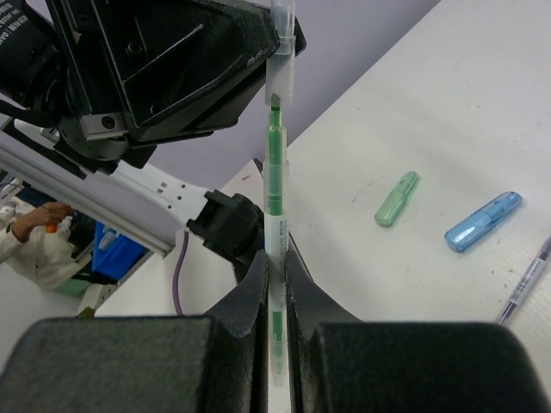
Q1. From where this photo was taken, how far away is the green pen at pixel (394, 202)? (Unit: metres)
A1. 0.444 m.

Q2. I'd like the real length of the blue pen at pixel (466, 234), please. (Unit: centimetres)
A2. I'd say 8.6 cm.

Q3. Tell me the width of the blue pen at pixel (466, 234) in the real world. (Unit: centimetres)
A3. About 2.4 cm, judging by the image.

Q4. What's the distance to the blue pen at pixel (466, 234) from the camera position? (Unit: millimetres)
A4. Around 357 mm.

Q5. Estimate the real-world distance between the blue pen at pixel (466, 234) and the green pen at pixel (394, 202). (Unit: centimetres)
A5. About 10.6 cm apart.

